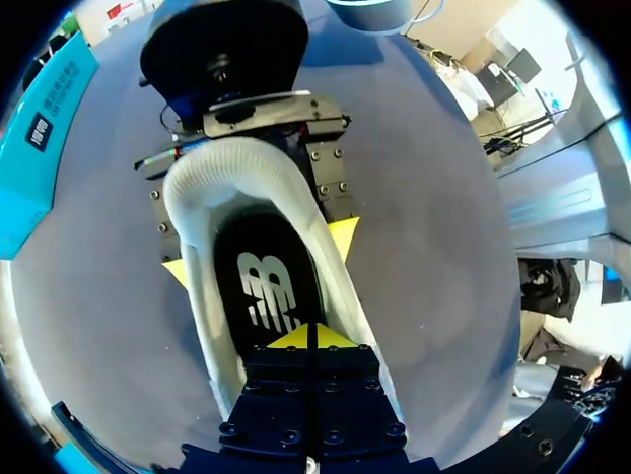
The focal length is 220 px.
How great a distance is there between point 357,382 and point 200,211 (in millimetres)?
83

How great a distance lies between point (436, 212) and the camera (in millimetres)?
199

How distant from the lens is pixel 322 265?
8.2cm

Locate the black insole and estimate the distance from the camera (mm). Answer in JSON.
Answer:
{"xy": [263, 293], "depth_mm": 122}

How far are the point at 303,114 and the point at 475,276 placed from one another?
24.5cm

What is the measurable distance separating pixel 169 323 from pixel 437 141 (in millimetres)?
343

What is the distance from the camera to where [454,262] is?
0.195 metres

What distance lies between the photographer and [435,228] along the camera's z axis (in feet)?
0.641

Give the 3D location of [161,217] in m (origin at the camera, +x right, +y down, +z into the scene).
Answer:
(-0.086, -0.011, 0.098)

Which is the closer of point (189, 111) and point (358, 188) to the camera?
point (189, 111)

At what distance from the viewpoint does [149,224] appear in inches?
5.82

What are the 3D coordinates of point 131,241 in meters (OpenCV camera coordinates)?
(-0.168, 0.002, 0.142)

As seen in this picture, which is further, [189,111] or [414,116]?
[414,116]

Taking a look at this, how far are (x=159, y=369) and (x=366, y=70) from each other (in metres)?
0.413

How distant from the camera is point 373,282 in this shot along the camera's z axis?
6.90 inches

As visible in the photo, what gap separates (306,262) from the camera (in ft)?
0.409

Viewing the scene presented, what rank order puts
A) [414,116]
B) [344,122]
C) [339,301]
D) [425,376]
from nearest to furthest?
1. [339,301]
2. [344,122]
3. [425,376]
4. [414,116]

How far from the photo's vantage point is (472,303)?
0.635 ft
